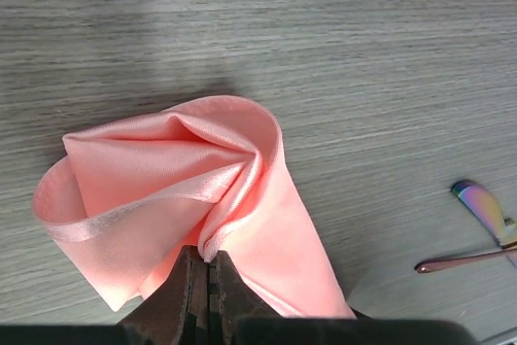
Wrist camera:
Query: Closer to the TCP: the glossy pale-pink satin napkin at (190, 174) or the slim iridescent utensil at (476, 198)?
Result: the glossy pale-pink satin napkin
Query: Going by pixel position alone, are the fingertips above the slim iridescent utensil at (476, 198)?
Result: no
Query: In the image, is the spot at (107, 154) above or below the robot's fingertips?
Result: above
